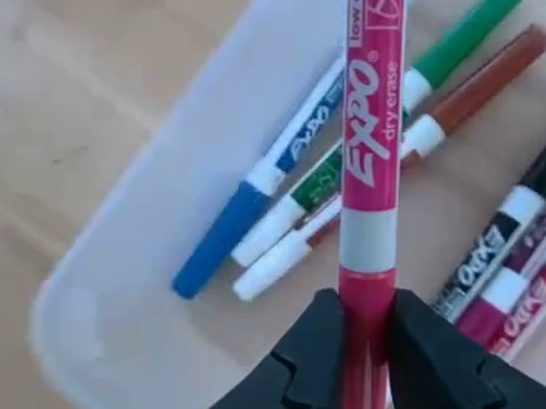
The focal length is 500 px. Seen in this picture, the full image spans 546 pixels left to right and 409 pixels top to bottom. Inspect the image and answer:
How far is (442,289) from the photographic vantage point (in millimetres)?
163

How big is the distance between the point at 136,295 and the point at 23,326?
0.160ft

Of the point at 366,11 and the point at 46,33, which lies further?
the point at 46,33

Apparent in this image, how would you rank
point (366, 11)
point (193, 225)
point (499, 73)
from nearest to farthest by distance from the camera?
1. point (366, 11)
2. point (499, 73)
3. point (193, 225)

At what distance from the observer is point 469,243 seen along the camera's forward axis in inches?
6.52

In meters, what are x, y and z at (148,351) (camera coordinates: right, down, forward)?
(-0.046, 0.056, 0.190)

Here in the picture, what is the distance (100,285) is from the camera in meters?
0.20

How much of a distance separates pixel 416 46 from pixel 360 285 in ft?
0.36

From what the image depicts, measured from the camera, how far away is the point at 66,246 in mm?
200

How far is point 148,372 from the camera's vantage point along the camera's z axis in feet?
0.62

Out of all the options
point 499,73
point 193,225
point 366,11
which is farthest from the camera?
point 193,225

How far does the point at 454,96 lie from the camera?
160mm

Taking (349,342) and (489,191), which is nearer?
(349,342)

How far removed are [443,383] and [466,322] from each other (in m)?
0.10

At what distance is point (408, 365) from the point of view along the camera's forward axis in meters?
0.08

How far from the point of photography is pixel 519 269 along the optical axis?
151mm

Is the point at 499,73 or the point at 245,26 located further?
the point at 245,26

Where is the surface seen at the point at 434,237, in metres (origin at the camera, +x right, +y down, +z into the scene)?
(0.056, 0.011, 0.168)

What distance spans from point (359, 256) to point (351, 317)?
0.039 ft

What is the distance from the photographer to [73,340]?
19.7 cm

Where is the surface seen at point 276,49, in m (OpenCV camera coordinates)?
(0.002, -0.057, 0.186)

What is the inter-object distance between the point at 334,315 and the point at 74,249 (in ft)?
0.46

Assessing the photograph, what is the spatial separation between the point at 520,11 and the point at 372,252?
12.4 cm
